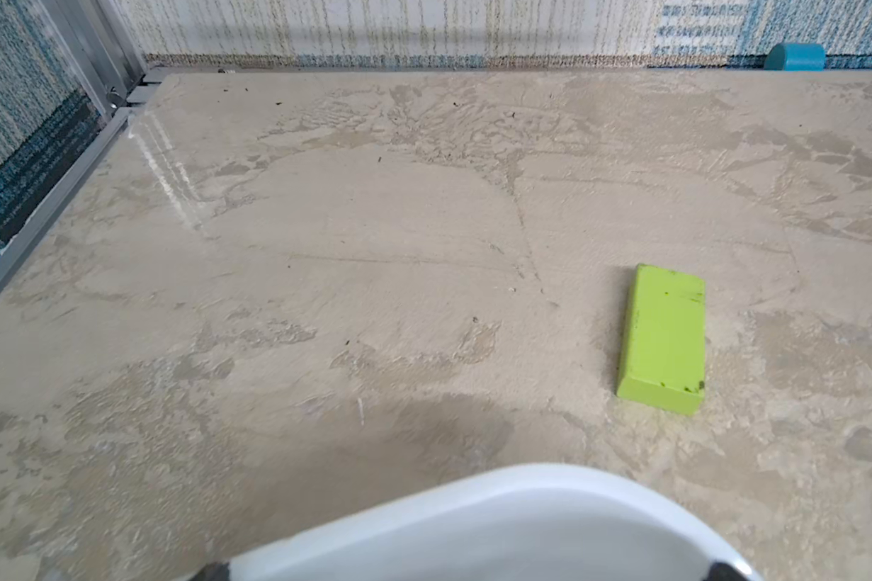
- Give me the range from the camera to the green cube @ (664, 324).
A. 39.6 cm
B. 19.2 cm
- B. 19.2 cm
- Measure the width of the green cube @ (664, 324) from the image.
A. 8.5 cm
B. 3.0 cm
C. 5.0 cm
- B. 3.0 cm
